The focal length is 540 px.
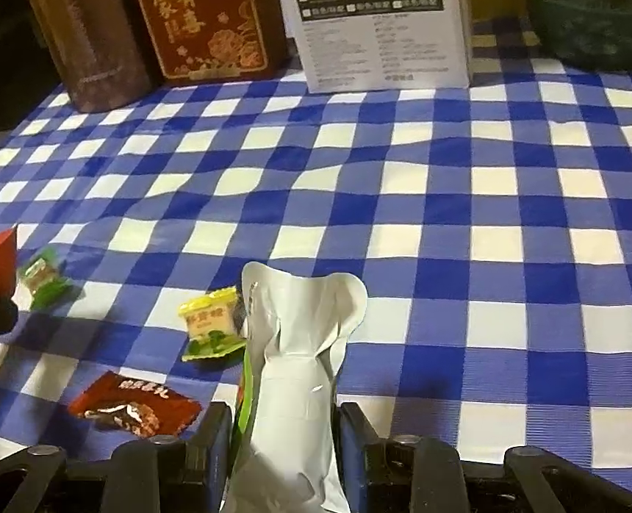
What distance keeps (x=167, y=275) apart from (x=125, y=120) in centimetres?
23.2

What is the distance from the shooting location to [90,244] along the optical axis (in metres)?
0.341

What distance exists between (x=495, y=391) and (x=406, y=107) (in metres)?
0.243

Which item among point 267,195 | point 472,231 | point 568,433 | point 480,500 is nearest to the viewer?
point 480,500

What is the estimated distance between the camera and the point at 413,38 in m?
0.386

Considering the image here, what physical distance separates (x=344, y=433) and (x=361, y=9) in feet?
1.136

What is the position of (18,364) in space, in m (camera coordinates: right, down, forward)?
(-0.166, 0.059, 0.271)

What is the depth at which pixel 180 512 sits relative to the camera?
8.8 centimetres

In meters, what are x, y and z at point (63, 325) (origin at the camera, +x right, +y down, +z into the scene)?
(-0.144, 0.038, 0.289)

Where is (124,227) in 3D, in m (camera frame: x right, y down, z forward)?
(-0.126, -0.020, 0.347)

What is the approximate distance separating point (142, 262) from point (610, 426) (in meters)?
0.265

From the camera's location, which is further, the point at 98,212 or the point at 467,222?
the point at 98,212

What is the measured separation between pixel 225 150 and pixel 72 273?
144mm

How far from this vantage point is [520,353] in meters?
0.226

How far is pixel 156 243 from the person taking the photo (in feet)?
1.083

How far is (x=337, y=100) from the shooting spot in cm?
42.3

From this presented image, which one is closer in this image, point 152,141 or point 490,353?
point 490,353

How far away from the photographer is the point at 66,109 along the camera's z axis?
52.7 centimetres

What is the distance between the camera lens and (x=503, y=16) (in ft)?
1.608

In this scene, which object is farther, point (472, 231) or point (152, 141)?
point (152, 141)

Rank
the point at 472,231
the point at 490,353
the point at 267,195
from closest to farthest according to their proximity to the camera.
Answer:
the point at 490,353 → the point at 472,231 → the point at 267,195

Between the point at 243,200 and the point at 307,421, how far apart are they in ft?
0.772

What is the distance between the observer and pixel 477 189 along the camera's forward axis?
312 millimetres
